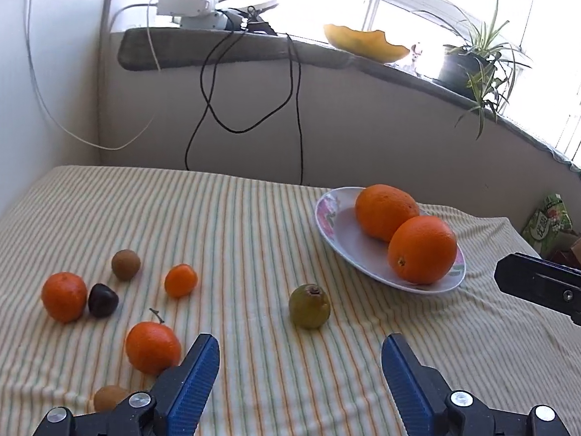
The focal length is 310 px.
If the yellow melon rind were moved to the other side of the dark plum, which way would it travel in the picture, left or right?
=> left
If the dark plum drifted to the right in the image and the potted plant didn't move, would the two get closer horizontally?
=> yes
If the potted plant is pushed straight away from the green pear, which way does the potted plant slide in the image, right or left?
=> right
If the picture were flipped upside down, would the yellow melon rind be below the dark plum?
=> yes
